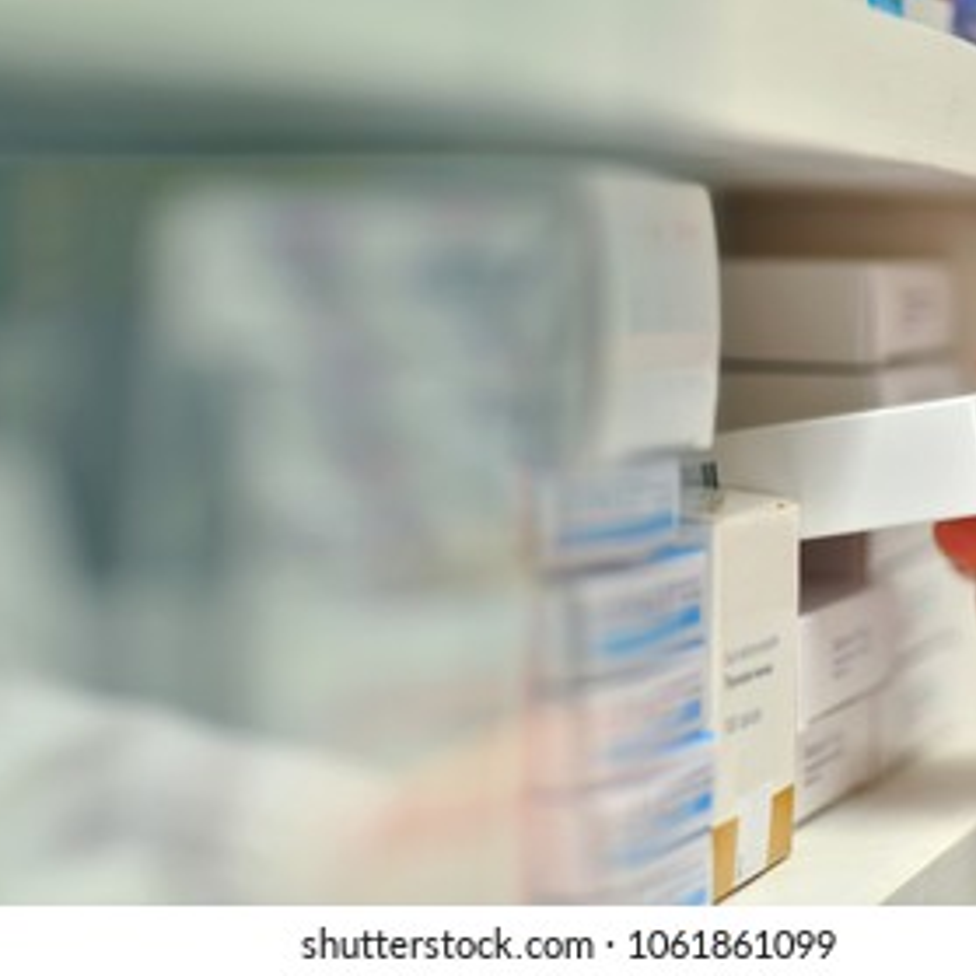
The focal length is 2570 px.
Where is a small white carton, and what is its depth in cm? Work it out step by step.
Position in the image: (750, 676)
Endpoints: (750, 494), (753, 876)
Span in the image = √((753 - 750)² + (876 - 494)²) = 382 px
Actual span ≈ 10.5 cm
Depth = focal length · actual span / span in the image = 2570 · 10.5 / 382 = 70.6 cm
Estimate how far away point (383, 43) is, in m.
0.44
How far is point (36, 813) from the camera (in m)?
0.52
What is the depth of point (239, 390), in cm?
48.7
